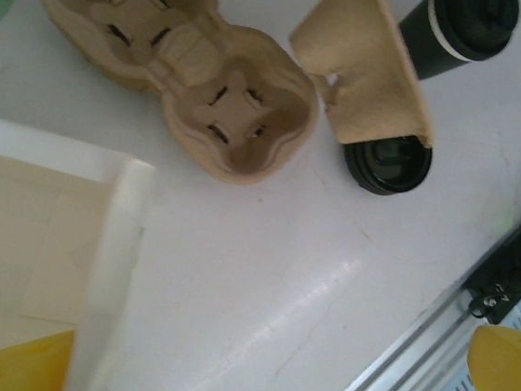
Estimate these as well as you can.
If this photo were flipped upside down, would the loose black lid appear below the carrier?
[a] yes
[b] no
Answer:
[b]
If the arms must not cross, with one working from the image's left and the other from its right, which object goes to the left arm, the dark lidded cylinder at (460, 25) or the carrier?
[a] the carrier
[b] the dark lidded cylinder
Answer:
[a]
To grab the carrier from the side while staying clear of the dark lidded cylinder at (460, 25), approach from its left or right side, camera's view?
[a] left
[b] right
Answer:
[a]
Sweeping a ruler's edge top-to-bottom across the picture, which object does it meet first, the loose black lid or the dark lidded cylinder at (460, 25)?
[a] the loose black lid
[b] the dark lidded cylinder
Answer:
[b]
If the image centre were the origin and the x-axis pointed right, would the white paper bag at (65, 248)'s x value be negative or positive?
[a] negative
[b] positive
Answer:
[a]
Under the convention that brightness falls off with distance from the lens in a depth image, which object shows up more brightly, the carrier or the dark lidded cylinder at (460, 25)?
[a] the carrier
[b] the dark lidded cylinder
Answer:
[a]
